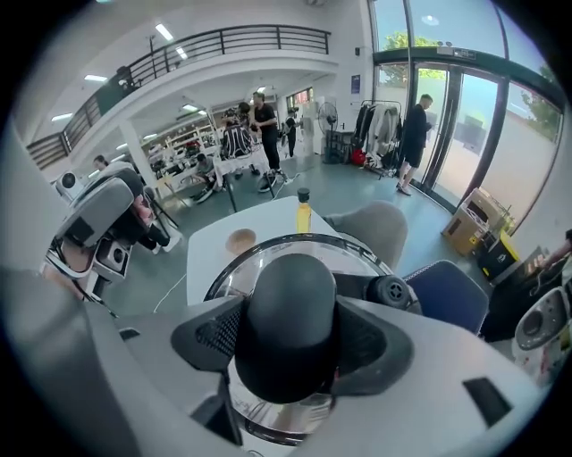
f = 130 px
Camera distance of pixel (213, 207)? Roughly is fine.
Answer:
Estimated at 272 centimetres.
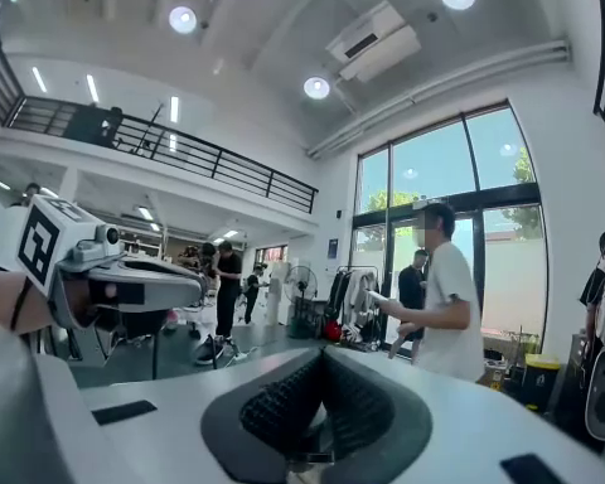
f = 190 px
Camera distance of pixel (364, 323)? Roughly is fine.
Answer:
Estimated at 389 centimetres.
